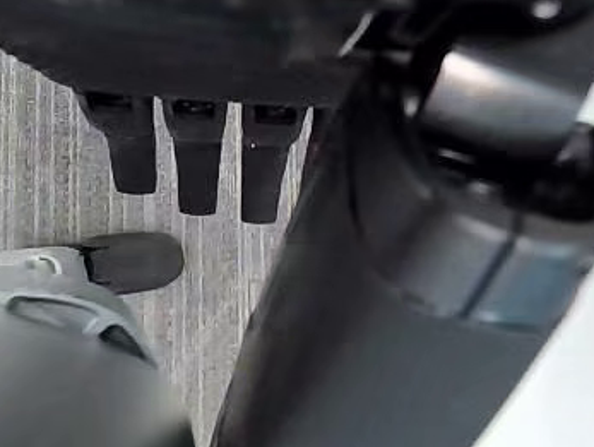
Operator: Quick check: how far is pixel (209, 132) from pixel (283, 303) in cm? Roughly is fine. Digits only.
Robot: 8
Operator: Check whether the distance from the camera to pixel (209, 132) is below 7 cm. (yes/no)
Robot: No.
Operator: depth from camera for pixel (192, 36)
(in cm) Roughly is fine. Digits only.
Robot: 5
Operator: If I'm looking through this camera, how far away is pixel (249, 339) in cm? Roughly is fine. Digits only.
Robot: 7
